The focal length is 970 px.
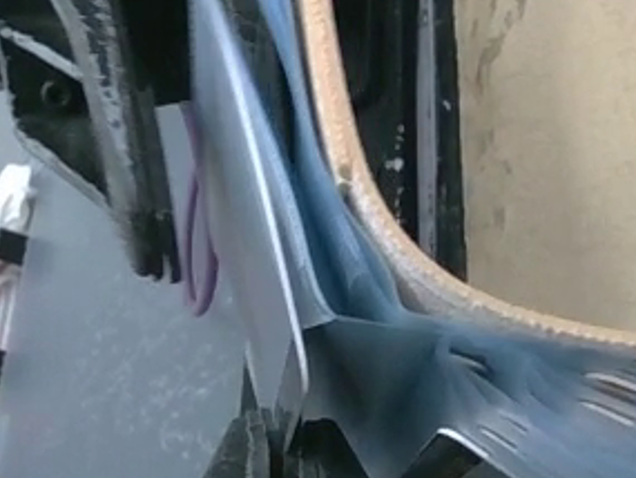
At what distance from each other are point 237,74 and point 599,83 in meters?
0.213

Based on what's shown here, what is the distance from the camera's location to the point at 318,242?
14.3cm

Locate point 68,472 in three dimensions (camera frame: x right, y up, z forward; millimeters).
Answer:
(-158, -146, 611)

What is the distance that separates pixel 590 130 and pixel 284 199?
213 mm

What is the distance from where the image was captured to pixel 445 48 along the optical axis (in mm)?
415

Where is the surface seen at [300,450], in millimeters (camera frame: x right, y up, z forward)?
(-2, -25, 117)

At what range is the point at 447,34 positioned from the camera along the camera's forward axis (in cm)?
41.6

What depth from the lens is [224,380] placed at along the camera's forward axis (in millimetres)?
474

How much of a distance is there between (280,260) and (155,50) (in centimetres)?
8.6

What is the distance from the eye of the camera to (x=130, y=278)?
0.620 metres

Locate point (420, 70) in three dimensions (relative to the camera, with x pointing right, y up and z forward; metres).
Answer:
(0.044, 0.074, 0.422)

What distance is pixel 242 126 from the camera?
14.9 cm

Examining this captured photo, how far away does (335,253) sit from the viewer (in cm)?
13.9

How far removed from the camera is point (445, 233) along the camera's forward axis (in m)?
0.377

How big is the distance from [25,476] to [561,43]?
495mm

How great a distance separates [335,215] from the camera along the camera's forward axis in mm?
141
